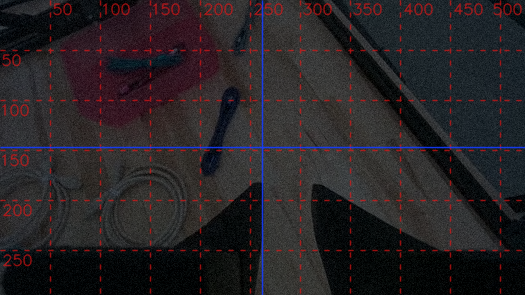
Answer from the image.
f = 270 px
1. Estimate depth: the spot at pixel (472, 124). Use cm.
The estimated depth of the spot at pixel (472, 124) from the camera is 132.1 cm.
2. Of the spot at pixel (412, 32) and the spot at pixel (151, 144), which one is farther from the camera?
Of the spot at pixel (151, 144) and the spot at pixel (412, 32), the more remote from the camera is the spot at pixel (412, 32).
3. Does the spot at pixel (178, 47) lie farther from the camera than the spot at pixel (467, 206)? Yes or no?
Yes
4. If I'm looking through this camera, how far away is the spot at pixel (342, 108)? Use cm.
Seen from the camera, the spot at pixel (342, 108) lies at a depth of 46.6 cm.
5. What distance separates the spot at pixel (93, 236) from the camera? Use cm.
The depth at the spot at pixel (93, 236) is 43.5 cm.
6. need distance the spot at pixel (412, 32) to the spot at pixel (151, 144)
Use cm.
A string stretched from the spot at pixel (412, 32) to the spot at pixel (151, 144) would measure 166.2 cm.
